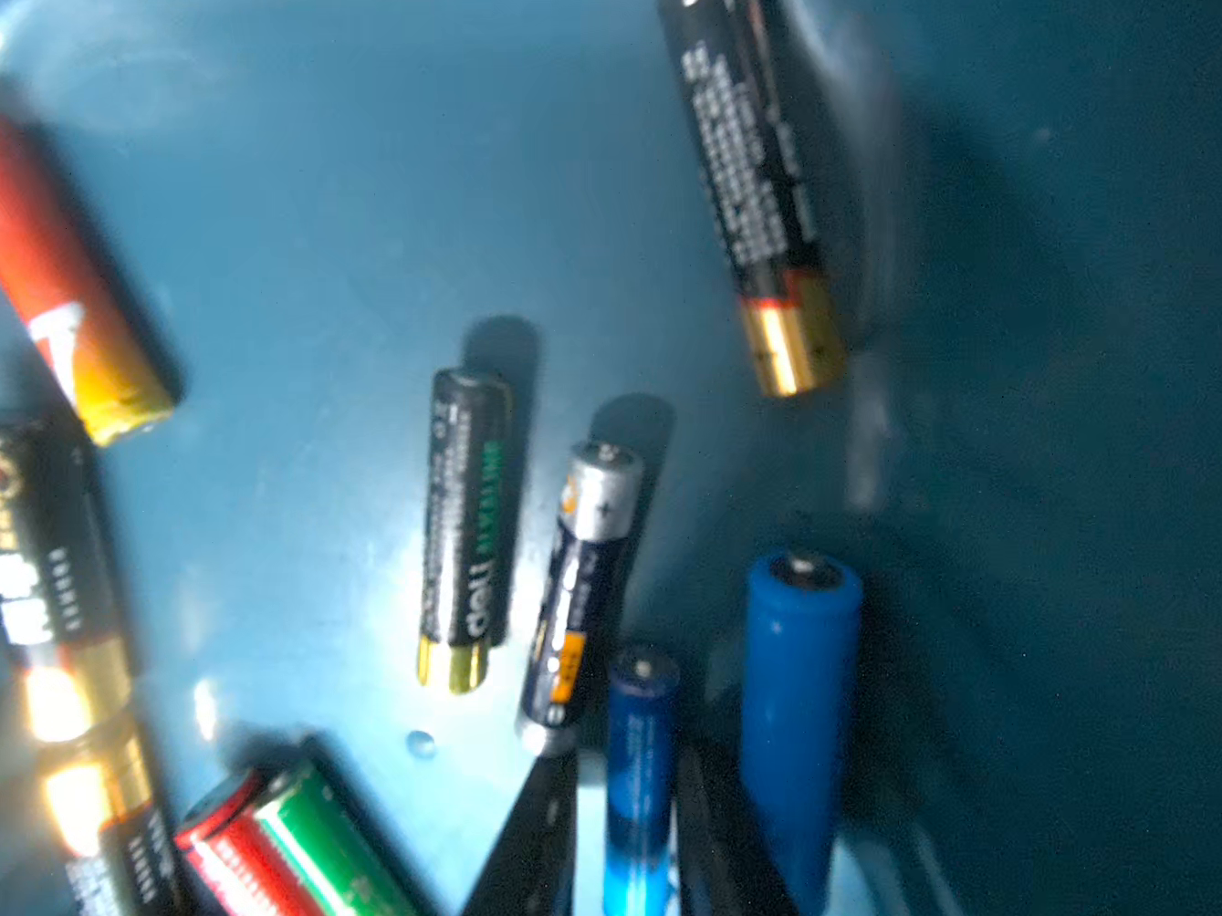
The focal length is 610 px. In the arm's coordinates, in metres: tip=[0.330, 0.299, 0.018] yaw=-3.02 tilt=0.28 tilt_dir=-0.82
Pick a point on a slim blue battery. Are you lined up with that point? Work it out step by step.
Slim blue battery: pixel (639, 807)
Where the gripper would land: (599, 786)
Offset right in the picture ≈ 0.006 m
Offset up in the picture ≈ 0.003 m
Picture right, in the arm's axes = (cos(yaw), sin(yaw)) = (cos(-3.02), sin(-3.02)) = (-0.993, -0.121)
Picture up, in the arm's axes = (-sin(yaw), cos(yaw)) = (0.121, -0.993)
Move = offset right × picture right + offset up × picture up = 0.006 × (-0.993, -0.121) + 0.003 × (0.121, -0.993) = (-0.006, -0.004) m
Target = tip + move = (0.330, 0.299) + (-0.006, -0.004) = (0.324, 0.295) m
Length of the move = √((-0.006)² + (-0.004)²) = 0.007 m
Lined up (within 0.02 m)? 0.007 < 0.02, so yes
